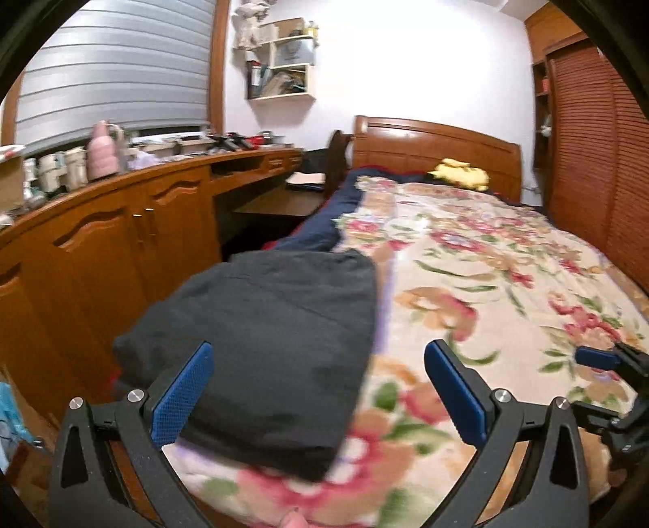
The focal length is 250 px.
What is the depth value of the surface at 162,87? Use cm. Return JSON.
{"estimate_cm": 89.0}

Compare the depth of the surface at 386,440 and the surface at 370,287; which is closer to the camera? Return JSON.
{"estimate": "surface at 386,440"}

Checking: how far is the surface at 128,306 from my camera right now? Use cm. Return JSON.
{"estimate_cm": 62.1}

